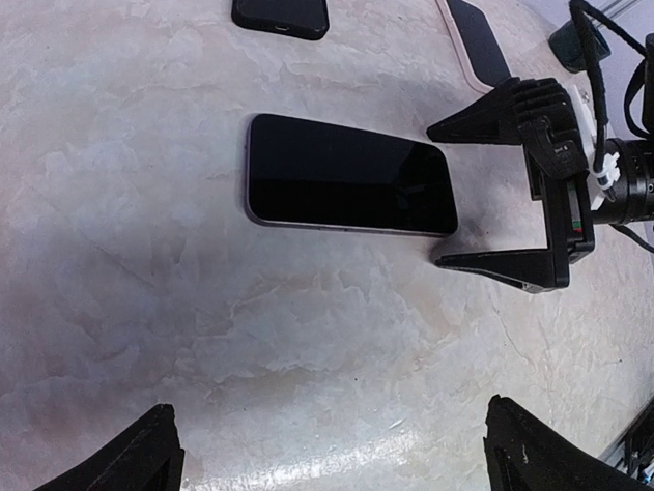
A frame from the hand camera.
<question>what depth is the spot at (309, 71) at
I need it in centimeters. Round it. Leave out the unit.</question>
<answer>24</answer>
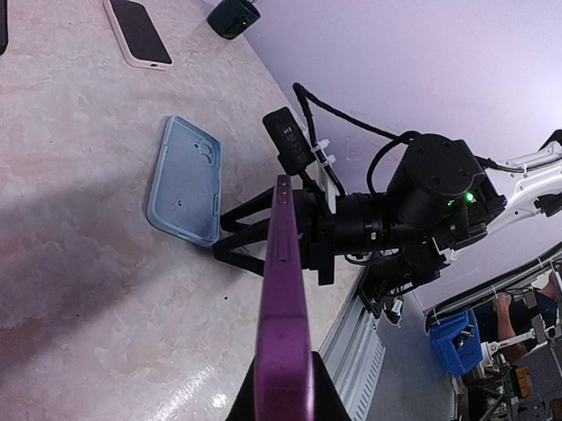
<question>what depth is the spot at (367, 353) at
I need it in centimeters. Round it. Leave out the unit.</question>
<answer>42</answer>
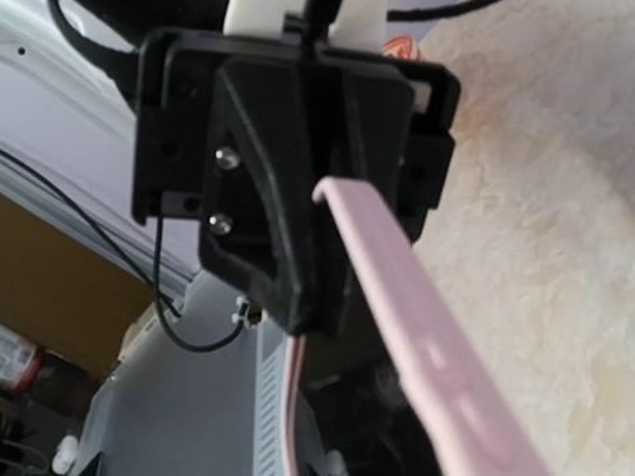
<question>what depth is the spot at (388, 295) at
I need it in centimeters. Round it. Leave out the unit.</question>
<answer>10</answer>
